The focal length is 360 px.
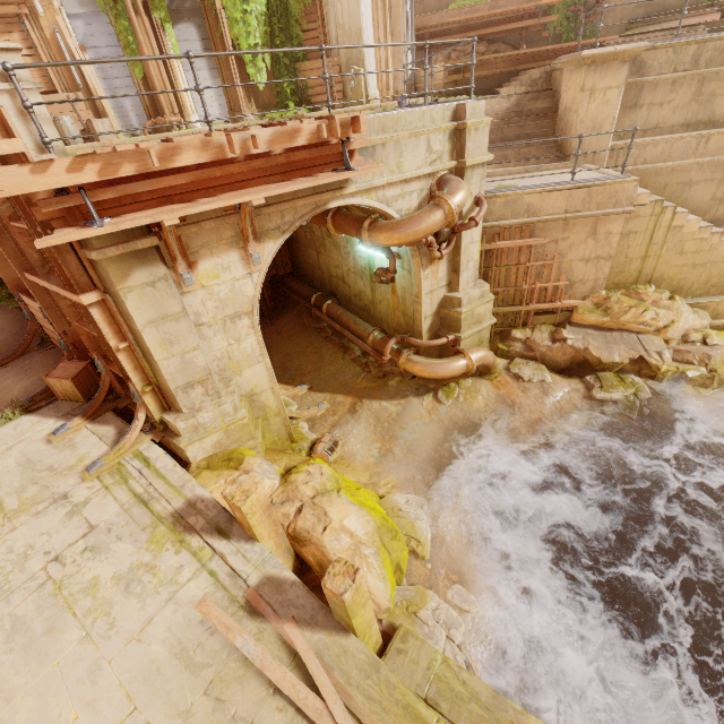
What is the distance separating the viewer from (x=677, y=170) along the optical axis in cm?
1073

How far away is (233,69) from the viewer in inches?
535

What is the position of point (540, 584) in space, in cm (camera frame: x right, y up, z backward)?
(320, -399, -650)

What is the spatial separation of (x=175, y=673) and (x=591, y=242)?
1172 cm

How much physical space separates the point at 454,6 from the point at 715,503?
66.5 feet

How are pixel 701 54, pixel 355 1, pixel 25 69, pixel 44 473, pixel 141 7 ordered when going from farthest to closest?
pixel 355 1, pixel 141 7, pixel 701 54, pixel 44 473, pixel 25 69

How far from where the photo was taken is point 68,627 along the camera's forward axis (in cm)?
455

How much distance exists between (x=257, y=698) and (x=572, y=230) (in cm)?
1096

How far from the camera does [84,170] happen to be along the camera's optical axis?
4.01 m

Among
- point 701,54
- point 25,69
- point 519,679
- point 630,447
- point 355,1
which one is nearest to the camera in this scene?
point 25,69

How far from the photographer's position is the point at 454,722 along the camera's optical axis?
14.8ft

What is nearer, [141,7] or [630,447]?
[630,447]

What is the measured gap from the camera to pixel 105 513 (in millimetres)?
5609

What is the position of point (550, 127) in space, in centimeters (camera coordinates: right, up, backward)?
(569, 710, -1095)

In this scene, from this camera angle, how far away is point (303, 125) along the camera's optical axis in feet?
16.6

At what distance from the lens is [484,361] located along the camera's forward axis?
31.4 feet

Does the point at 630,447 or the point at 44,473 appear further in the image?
the point at 630,447

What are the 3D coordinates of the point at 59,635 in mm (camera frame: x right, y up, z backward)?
(-3752, -3387, -4488)

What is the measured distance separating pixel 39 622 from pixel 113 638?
1.02 m

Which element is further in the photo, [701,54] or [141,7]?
[141,7]

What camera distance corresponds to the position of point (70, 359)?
721 centimetres

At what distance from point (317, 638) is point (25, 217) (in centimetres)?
663

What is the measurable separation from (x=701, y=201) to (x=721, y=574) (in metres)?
10.7
